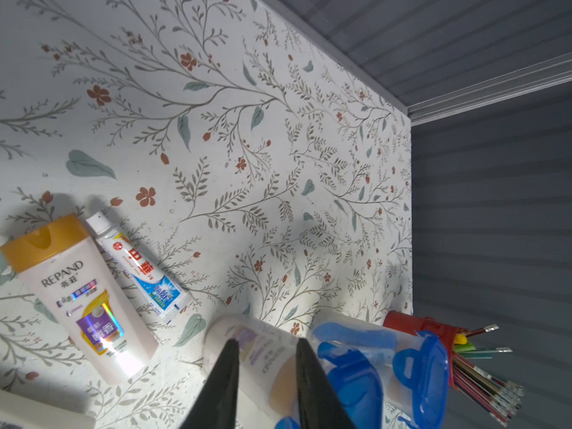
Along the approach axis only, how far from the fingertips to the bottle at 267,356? Roughly 5.3cm.
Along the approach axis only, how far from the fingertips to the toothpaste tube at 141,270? Roughly 9.0cm.
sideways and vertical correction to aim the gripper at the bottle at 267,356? 0.3cm to the right and 8.1cm down.
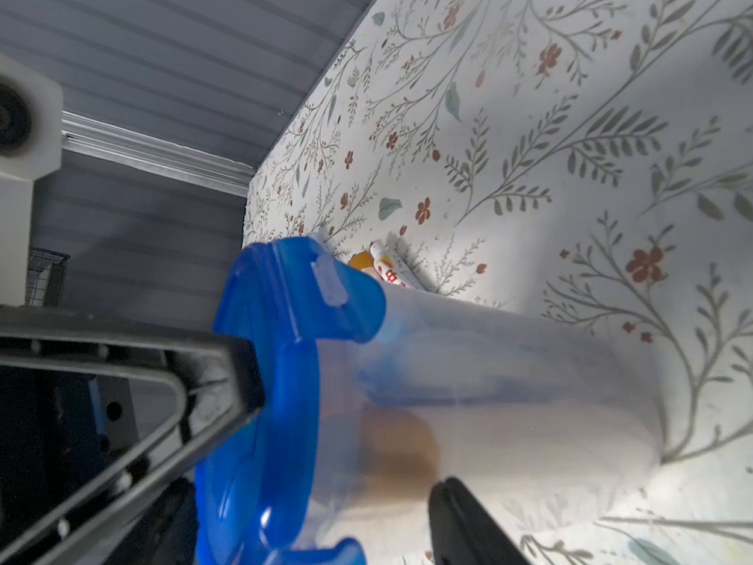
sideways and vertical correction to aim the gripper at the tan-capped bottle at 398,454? 1.7cm to the right and 1.4cm up.
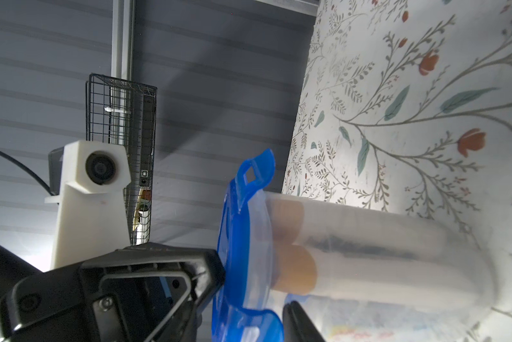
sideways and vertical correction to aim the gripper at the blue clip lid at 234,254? 0.4cm to the left and 2.1cm up.
